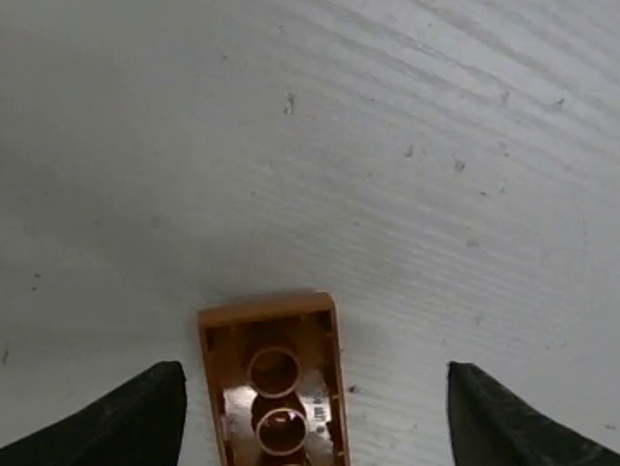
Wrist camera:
the point at (x=83, y=258) range from camera - 6.1 inches
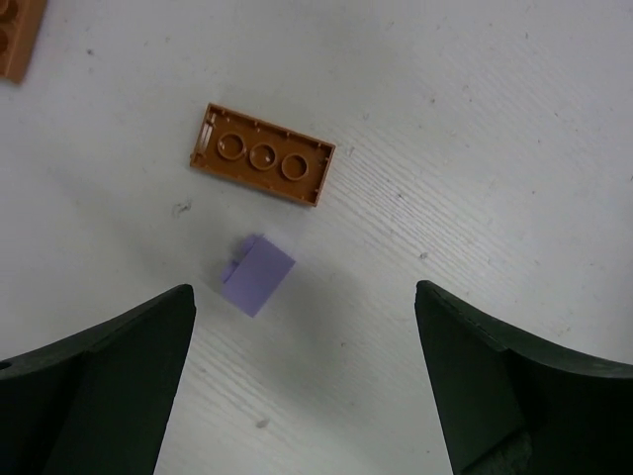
the point at (x=232, y=224) range from camera - 7.8 inches
